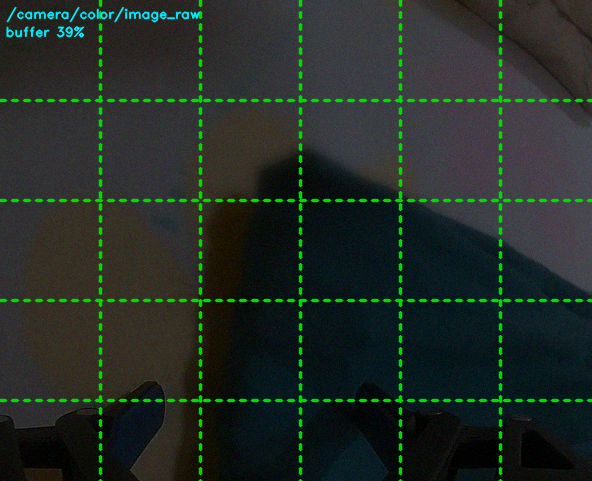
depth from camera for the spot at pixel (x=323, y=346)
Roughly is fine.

Approximately 14 centimeters.

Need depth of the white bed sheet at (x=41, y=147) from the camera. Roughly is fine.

Approximately 15 centimeters.

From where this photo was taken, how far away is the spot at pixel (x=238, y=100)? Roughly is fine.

Approximately 20 centimeters.

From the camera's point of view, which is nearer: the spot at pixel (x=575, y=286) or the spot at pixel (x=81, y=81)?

The spot at pixel (x=81, y=81).

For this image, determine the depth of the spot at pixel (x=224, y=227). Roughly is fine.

Approximately 16 centimeters.

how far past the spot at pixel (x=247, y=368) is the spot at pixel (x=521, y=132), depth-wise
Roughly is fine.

Approximately 16 centimeters.

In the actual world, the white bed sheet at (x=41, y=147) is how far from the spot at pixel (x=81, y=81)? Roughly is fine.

Approximately 4 centimeters.

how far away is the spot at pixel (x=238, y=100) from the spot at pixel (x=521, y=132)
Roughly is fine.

Approximately 23 centimeters.

